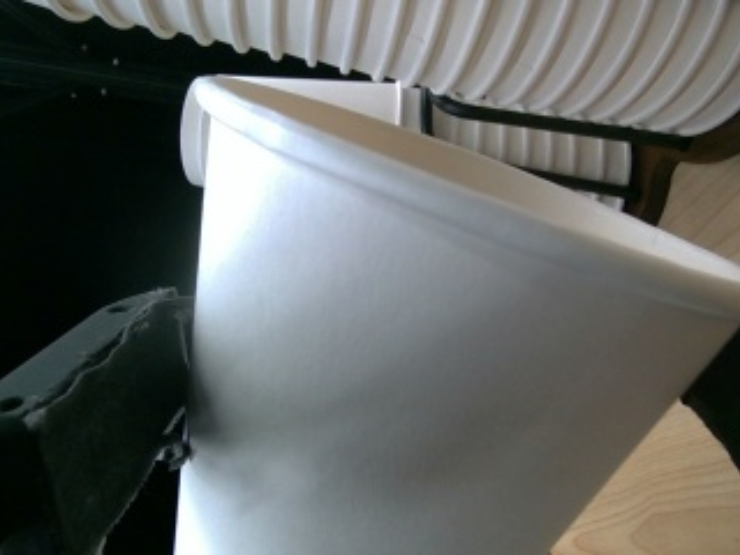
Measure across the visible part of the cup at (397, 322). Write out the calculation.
True size ≈ 7.2 cm
Edges: (194, 315), (732, 334)
Apparent size = √((732 - 194)² + (334 - 315)²) = 538 px
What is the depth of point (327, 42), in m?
0.183
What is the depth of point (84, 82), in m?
1.365
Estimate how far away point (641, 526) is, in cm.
24.4
